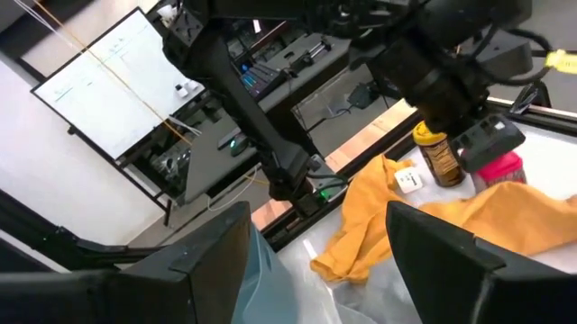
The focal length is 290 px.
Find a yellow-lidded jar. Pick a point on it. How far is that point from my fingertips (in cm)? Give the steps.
Where the fingertips would meet: pixel (320, 213), depth ≈ 10.9 cm
Yellow-lidded jar: pixel (431, 142), depth ≈ 42.8 cm
Ahead = object depth - fingertip depth = 42.8 - 10.9 = 31.9 cm
Right of the fingertips ≈ 19.3 cm
Down from the fingertips ≈ -4.9 cm
Distance = √(ahead² + right² + down²) = √(31.9² + 19.3² + (-4.9)²) = 37.6 cm
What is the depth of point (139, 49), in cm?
293.4
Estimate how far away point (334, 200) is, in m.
0.590
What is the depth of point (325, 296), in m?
0.450
